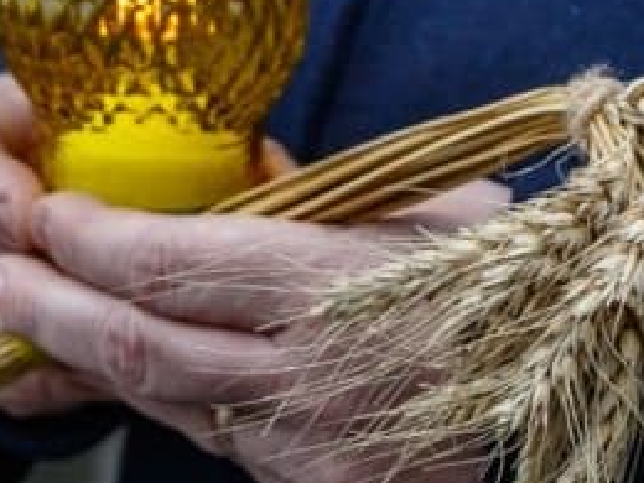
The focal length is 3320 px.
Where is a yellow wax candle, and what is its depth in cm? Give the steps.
Position in the image: (149, 157)
Endpoints: (45, 152), (251, 167)
Span in pixels = √((251 − 45)² + (167 − 152)²) = 207 px
Real span ≈ 5.5 cm
Depth = focal length × real span ÷ span in pixels = 3320 × 5.5 ÷ 207 = 88.2 cm
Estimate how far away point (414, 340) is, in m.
0.78
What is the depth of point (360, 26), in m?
0.97
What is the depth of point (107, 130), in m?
0.89
